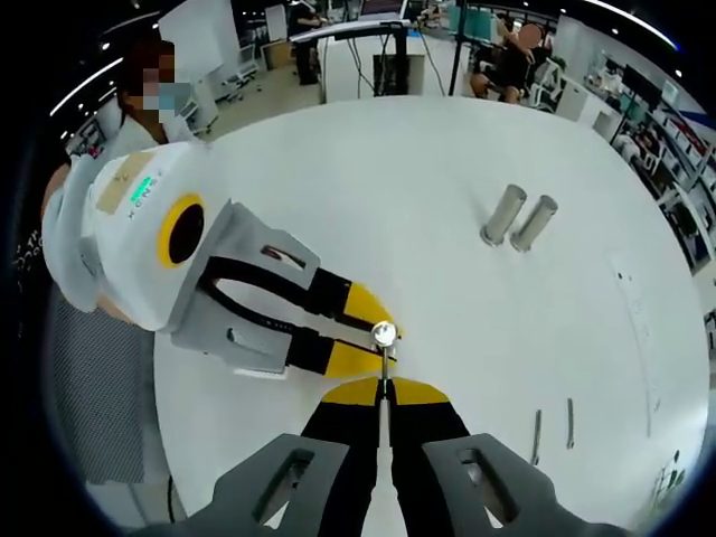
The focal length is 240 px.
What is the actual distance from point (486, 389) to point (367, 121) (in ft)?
1.294

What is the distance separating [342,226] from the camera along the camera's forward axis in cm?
22.7

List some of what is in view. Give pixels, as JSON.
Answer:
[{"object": "cotter pin", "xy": [384, 364]}]

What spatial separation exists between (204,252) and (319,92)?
307.4 centimetres

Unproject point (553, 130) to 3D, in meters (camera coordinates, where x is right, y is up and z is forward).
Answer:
(0.437, 0.347, 0.370)

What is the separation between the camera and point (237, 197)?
257mm

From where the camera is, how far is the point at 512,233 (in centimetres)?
22.0

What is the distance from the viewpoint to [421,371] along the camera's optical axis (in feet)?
0.537

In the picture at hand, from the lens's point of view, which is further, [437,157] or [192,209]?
[437,157]

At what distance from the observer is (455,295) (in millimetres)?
191

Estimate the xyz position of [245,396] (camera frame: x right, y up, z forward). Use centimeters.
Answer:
(-10.4, -10.1, 15.3)

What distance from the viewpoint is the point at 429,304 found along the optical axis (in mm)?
188

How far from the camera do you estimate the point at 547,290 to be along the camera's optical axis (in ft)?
0.621

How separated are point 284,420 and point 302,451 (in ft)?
0.416

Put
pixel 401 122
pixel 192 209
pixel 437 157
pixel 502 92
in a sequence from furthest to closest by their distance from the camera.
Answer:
pixel 502 92
pixel 401 122
pixel 437 157
pixel 192 209

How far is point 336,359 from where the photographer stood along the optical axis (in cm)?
12.1

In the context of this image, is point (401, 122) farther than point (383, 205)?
Yes

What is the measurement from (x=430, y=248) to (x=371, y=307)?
101 mm
